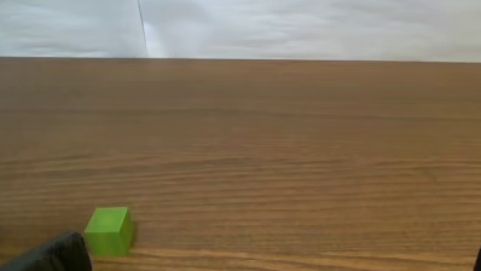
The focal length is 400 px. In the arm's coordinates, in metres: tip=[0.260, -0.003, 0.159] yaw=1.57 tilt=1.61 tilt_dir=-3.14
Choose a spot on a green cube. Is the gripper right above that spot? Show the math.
Green cube: pixel (111, 231)
Spot straight below the gripper: below the picture
Error right in the picture ≈ -0.136 m
Error up in the picture ≈ 0.133 m
Picture right, in the arm's axes = (cos(yaw), sin(yaw)) = (cos(1.57), sin(1.57)) = (0.001, 1.000)
Picture up, in the arm's axes = (-sin(yaw), cos(yaw)) = (-1.000, 0.001)
Move = error right × picture right + error up × picture up = -0.136 × (0.001, 1.000) + 0.133 × (-1.000, 0.001) = (-0.133, -0.136) m
New position = tip + move = (0.260, -0.003) + (-0.133, -0.136) = (0.127, -0.139) m
Distance to move = √((-0.133)² + (-0.136)²) = 0.190 m
Lined up (within 0.02 m)? 0.190 ≥ 0.02, so no
